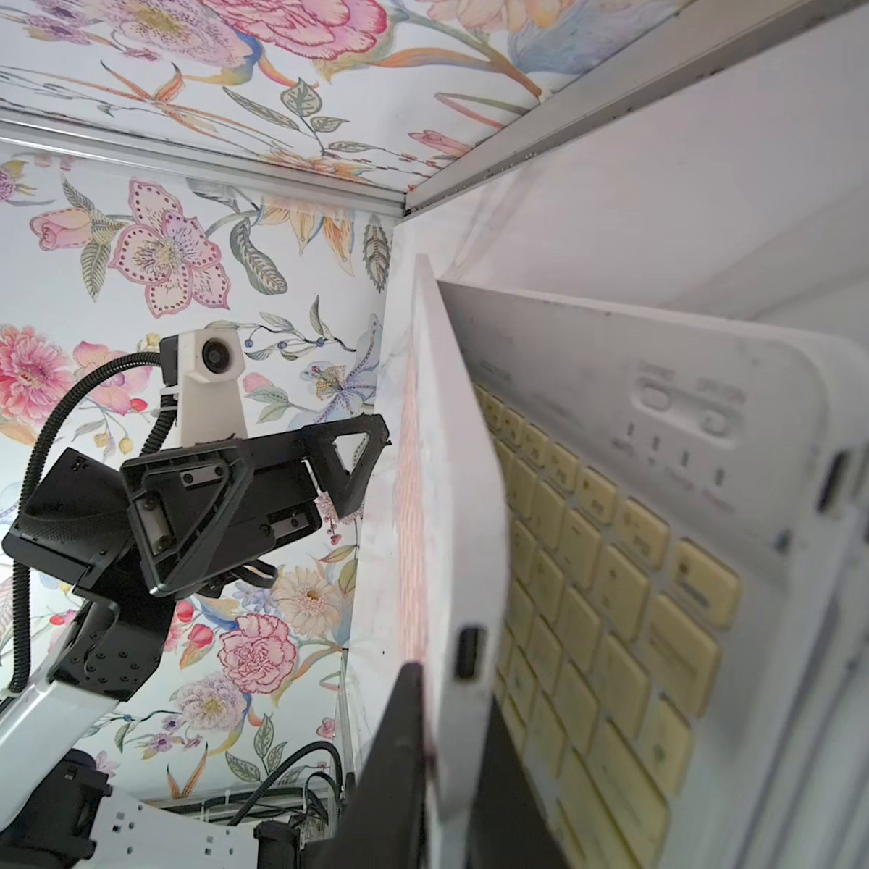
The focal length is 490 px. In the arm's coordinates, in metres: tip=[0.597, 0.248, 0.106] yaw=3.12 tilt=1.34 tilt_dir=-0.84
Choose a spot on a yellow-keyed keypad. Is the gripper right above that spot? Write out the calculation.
Yellow-keyed keypad: pixel (610, 594)
Going straight down, the gripper lands at: (612, 685)
Offset right in the image ≈ 0.004 m
Offset up in the image ≈ 0.018 m
Image right, in the arm's axes = (cos(yaw), sin(yaw)) = (cos(3.12), sin(3.12)) = (-1.000, 0.022)
Image up, in the arm's axes = (-sin(yaw), cos(yaw)) = (-0.022, -1.000)
Move = offset right × image right + offset up × image up = 0.004 × (-1.000, 0.022) + 0.018 × (-0.022, -1.000) = (-0.004, -0.018) m
Goal = tip + move = (0.597, 0.248) + (-0.004, -0.018) = (0.593, 0.230) m
Distance to move = √((-0.004)² + (-0.018)²) = 0.018 m
Lined up (within 0.02 m)? 0.018 < 0.02, so yes
